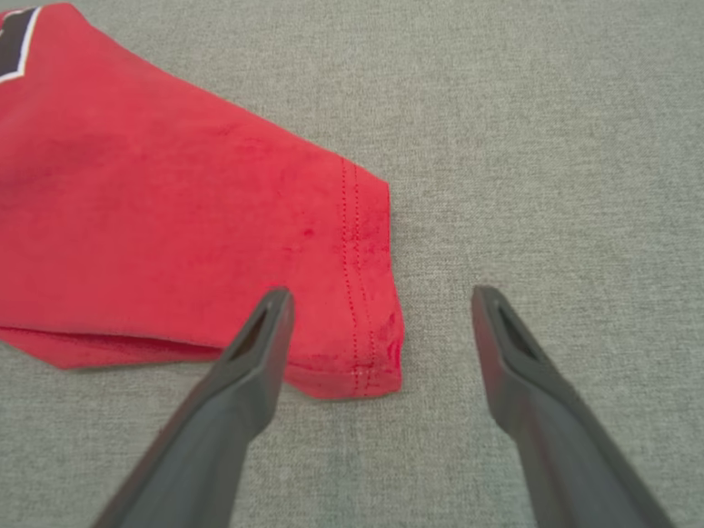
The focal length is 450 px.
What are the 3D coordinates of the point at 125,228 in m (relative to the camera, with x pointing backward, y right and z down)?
(-0.157, -0.078, -0.012)

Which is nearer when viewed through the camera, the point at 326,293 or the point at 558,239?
the point at 326,293

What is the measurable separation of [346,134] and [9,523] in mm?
203

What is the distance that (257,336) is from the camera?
0.299ft

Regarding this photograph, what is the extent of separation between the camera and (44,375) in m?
0.176

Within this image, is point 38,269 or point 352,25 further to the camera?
point 352,25

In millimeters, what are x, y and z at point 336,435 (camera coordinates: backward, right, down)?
(-157, -5, 60)

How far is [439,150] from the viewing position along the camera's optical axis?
0.199 m

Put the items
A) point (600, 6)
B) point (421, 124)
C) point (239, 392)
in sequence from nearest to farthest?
point (239, 392) < point (421, 124) < point (600, 6)

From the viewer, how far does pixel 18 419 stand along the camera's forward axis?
0.172m

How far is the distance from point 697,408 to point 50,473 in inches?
9.07

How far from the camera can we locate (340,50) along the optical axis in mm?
237

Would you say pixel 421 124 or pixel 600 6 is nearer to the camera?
pixel 421 124

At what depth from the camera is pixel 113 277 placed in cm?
15.7

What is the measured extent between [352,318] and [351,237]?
30 millimetres

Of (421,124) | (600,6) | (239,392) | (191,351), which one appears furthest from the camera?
(600,6)

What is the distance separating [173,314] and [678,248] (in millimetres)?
190

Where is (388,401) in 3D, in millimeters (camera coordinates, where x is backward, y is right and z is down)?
(-159, 13, 49)

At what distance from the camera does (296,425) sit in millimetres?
159

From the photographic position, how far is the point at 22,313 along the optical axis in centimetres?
16.1

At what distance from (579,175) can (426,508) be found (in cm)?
14.4

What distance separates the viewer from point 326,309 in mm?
150

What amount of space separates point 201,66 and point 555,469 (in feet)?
0.821
